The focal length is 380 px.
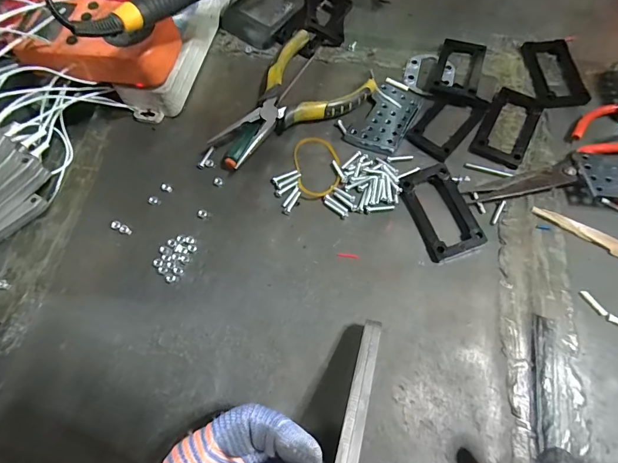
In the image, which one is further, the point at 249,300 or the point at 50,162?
the point at 50,162

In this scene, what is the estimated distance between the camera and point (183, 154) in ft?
1.11

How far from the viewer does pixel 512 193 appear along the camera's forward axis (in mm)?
302

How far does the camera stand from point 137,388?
0.855 ft

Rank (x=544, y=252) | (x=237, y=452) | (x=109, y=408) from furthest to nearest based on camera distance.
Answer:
(x=544, y=252) → (x=109, y=408) → (x=237, y=452)

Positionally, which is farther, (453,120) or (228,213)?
(453,120)

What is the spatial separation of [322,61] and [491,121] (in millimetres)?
170

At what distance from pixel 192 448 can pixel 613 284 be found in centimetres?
30.5

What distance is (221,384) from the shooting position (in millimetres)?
261

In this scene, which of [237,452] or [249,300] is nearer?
[237,452]

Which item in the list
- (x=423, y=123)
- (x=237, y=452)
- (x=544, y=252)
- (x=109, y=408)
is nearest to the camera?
(x=237, y=452)

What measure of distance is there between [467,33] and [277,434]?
1.334ft

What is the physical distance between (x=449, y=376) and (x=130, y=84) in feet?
1.14

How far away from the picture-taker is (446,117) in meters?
0.34

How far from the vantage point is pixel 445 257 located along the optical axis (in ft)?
0.95

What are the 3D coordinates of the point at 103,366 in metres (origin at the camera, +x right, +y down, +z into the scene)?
(-0.144, 0.095, 0.267)

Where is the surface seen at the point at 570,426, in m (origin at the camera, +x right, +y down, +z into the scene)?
(0.167, 0.125, 0.243)

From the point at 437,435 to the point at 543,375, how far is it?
0.272ft

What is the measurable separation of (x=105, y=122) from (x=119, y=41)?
3.24 inches

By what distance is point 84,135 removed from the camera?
351 mm

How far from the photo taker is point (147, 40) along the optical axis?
0.31 m

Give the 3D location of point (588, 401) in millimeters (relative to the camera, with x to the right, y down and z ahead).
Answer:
(184, 112, 250)

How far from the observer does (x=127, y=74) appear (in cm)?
31.9
